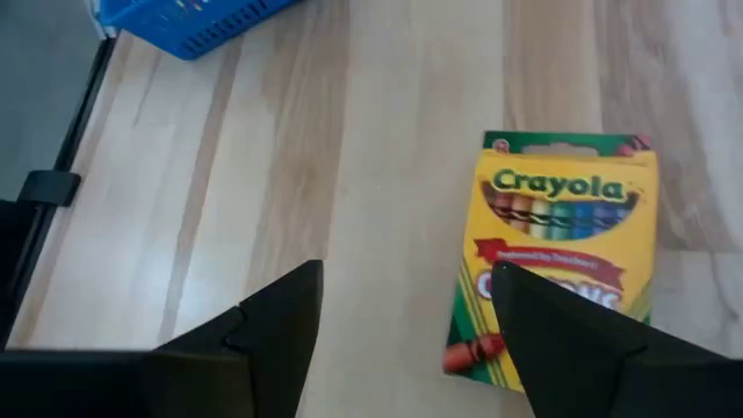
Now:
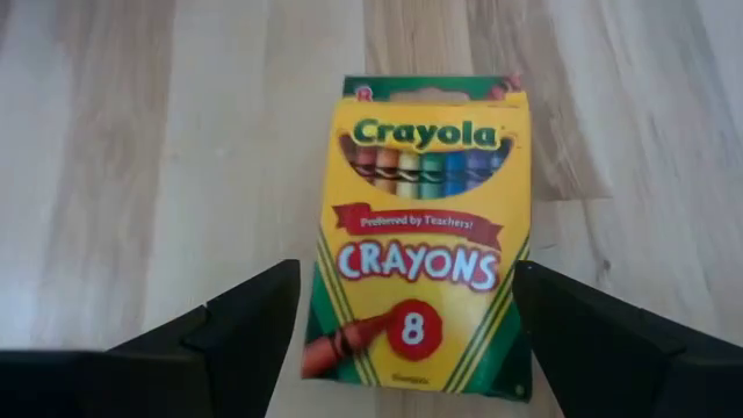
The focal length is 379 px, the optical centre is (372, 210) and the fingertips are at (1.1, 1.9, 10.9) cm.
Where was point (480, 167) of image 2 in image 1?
[606, 217]
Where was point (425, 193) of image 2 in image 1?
[555, 235]
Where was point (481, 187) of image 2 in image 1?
[606, 234]
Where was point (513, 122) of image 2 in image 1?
[640, 179]
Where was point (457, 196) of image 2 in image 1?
[584, 240]
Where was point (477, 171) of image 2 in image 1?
[603, 220]
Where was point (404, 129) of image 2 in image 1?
[538, 180]
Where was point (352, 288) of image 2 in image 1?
[488, 307]
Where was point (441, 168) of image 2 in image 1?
[570, 215]
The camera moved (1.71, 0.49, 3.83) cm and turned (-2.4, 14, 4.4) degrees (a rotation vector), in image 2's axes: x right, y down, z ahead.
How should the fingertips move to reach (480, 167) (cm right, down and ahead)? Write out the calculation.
In image 1: (606, 217)
Lens distortion: small
Without the rotation = (606, 217) rotated by (2.4, -14, -4.4) degrees = (492, 188)
Shift in y = 188 − 167 = 21 px
Pixels from centre = 188 − 210 = -22 px
Depth = (focal length × move down − pixels from centre × move ahead) / shift = (379 × 0.49 − (-22) × 3.83) / 21 = (185.71 − (-84.26)) / 21 = 269.97 / 21 = 12.9 cm
Right of the camera = (x − centre x) × depth / focal length = (480 − 372) × 12.9 / 379 = 3.7 cm
Down from the camera = (y − centre y) × depth / focal length = (167 − 210) × 12.9 / 379 = -1.5 cm
Offset = (right, down, depth) − fingertips = (3.7, -1.5, 12.9) − (1.1, 1.9, 10.9) = (2.6, -3.4, 2.0) cm
Between the fingers? no
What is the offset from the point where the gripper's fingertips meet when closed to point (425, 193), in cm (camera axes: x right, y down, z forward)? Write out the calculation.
In image 1: (555, 235)
Lens distortion: small
Without the rotation = (555, 235) rotated by (2.4, -14, -4.4) degrees = (452, 208)
Shift in x = 452 − 425 = 27 px
Pixels from centre = 452 − 372 = 80 px
Depth = (focal length × move right − pixels from centre × move ahead) / shift = (379 × 1.71 − 80 × 3.83) / 27 = (648.09 − 306.4) / 27 = 341.69 / 27 = 12.7 cm
Right of the camera = (x − centre x) × depth / focal length = (425 − 372) × 12.7 / 379 = 1.8 cm
Down from the camera = (y − centre y) × depth / focal length = (193 − 210) × 12.7 / 379 = -0.6 cm
Offset = (right, down, depth) − fingertips = (1.8, -0.6, 12.7) − (1.1, 1.9, 10.9) = (0.7, -2.5, 1.8) cm
Between the fingers? no
